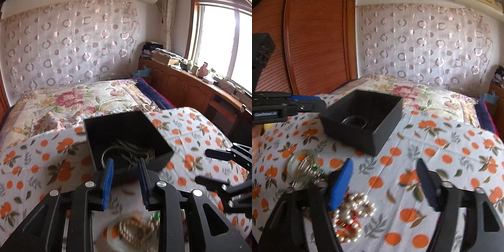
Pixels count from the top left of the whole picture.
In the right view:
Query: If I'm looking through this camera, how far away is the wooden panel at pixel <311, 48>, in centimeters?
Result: Approx. 74.5 cm.
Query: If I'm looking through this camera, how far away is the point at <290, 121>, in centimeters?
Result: Approx. 30.6 cm.
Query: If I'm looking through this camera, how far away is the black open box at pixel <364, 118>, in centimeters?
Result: Approx. 26.5 cm.
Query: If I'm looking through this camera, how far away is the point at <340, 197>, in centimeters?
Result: Approx. 7.4 cm.
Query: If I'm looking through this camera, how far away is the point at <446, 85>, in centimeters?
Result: Approx. 170.2 cm.
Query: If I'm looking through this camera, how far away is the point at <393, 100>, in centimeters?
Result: Approx. 25.6 cm.
